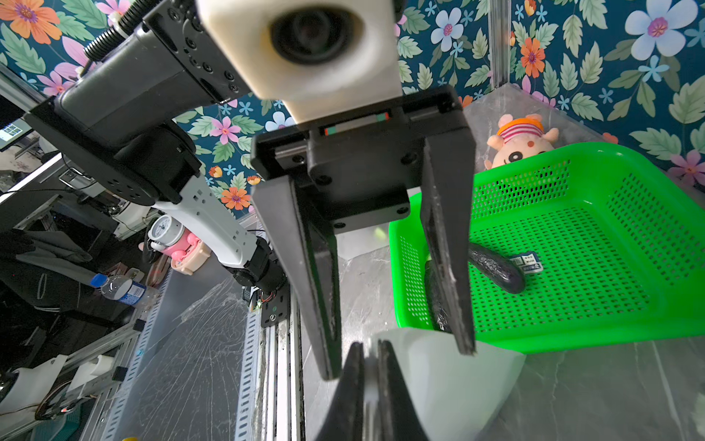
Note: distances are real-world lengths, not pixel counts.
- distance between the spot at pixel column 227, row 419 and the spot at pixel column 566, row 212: 0.723 meters
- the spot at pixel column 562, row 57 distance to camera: 0.521 meters
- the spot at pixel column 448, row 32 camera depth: 0.648 meters
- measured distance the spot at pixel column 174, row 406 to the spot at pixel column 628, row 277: 0.866 meters
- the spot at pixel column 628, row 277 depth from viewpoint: 0.353 meters
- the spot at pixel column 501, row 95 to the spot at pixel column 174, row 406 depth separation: 0.157 meters
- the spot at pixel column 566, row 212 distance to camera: 0.439 meters
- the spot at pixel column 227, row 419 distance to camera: 0.472 meters
